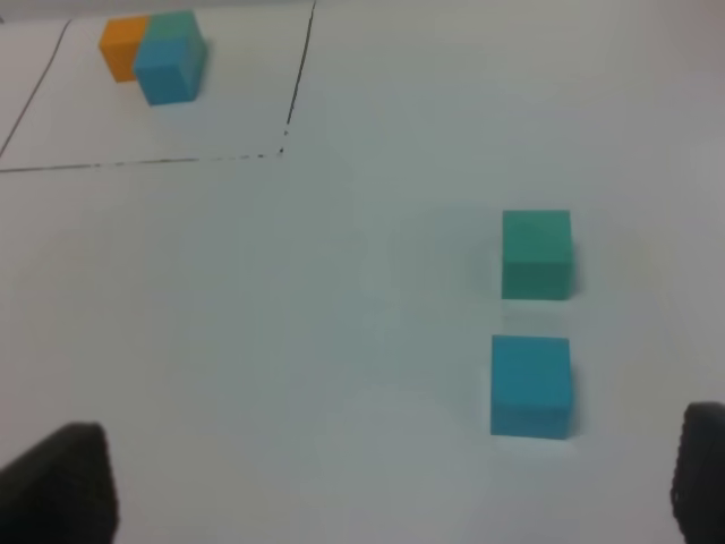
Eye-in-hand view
- the blue cube at pixel 530,383 z-depth: 36.0 cm
- point 674,263 range from camera: 44.4 cm
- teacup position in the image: not in this picture
